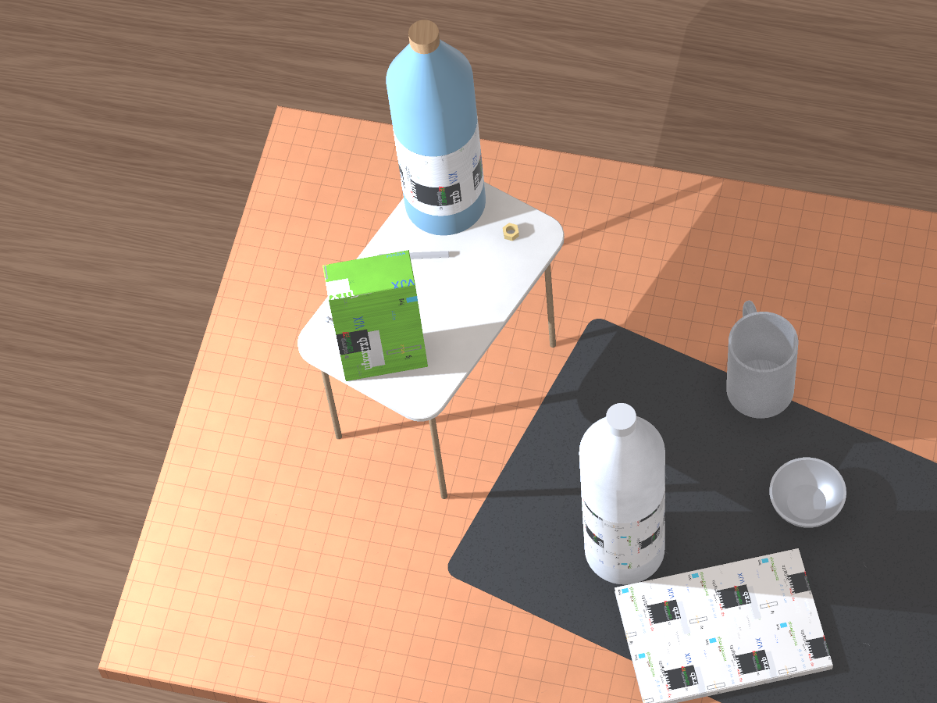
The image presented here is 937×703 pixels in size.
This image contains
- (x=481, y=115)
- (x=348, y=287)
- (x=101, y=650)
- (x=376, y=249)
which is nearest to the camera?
(x=348, y=287)

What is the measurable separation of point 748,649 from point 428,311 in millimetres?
498

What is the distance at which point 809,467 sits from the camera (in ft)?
9.893

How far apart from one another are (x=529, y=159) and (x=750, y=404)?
432 millimetres

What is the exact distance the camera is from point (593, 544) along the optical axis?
2927 mm

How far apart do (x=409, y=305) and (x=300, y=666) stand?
45.7cm

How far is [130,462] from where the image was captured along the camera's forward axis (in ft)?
13.184

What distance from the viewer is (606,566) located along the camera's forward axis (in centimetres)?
295.2

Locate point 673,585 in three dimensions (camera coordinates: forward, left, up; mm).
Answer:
(2965, -222, -254)

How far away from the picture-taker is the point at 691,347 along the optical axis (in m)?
3.120

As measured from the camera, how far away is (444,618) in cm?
297.6

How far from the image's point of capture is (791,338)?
3016 millimetres

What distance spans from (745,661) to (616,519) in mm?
224

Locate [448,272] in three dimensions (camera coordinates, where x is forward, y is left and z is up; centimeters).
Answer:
(291.8, 2.1, 8.4)

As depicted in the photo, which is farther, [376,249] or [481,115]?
[481,115]

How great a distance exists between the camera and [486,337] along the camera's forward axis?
9.438ft
